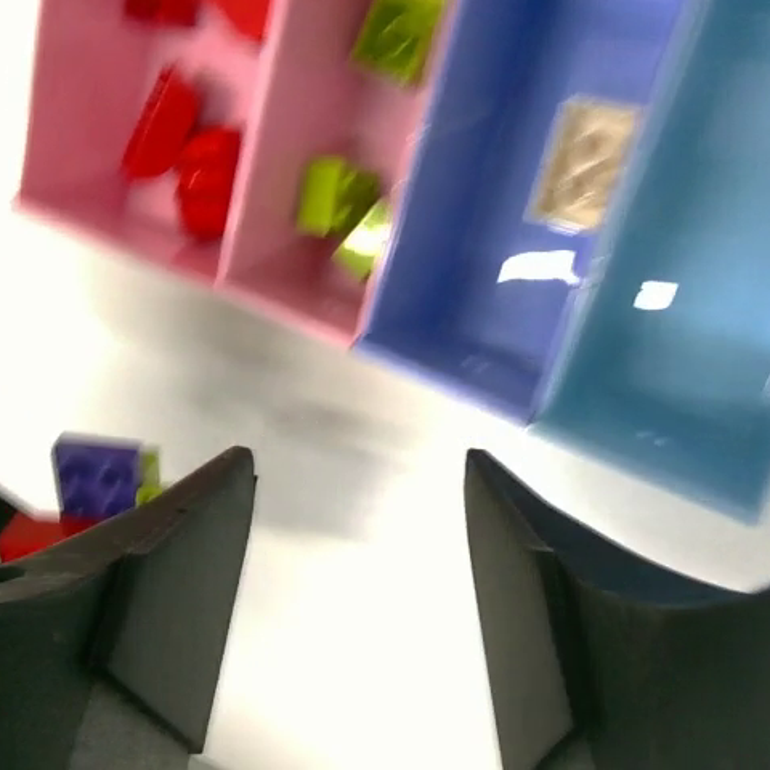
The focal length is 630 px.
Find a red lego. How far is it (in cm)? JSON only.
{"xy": [169, 116], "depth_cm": 33.2}
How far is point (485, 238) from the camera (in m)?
0.29
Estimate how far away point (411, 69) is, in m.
0.27
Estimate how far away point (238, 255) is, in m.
0.28
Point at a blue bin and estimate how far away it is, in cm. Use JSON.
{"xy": [740, 244], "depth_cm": 24.0}
